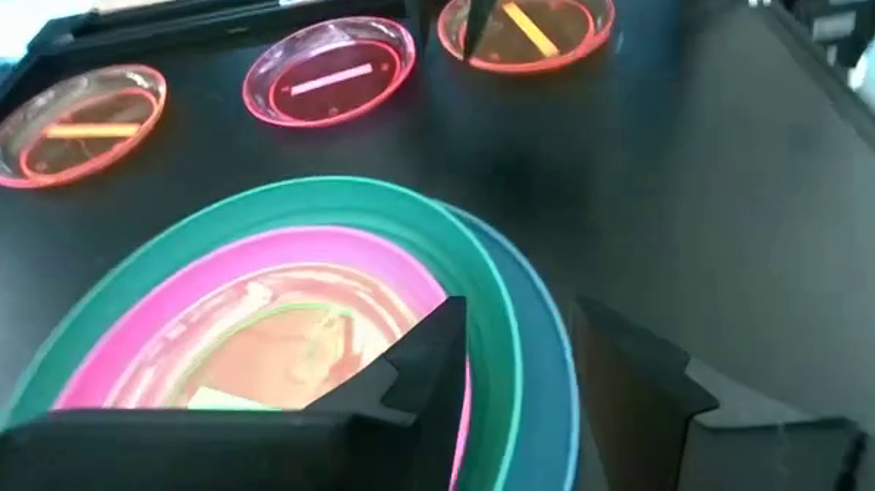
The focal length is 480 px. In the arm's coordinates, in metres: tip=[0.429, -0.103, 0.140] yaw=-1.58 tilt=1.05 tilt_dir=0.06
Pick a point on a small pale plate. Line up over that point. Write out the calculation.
Small pale plate: at (271, 352)
Where the gripper would land: (534, 460)
Offset right in the picture ≈ -0.129 m
Offset up in the picture ≈ 0.052 m
Picture right, in the arm's axes = (cos(yaw), sin(yaw)) = (cos(-1.58), sin(-1.58)) = (-0.009, -1.000)
Picture up, in the arm's axes = (-sin(yaw), cos(yaw)) = (1.000, -0.009)
Move = offset right * picture right + offset up * picture up = -0.129 * (-0.009, -1.000) + 0.052 * (1.000, -0.009) = (0.053, 0.129) m
Goal = tip + move = (0.429, -0.103) + (0.053, 0.129) = (0.482, 0.026) m
Distance to move = sqrt(0.053^2 + 0.129^2) = 0.139 m
Lined up before the move (within 0.02 m)? 0.139 >= 0.02, so no
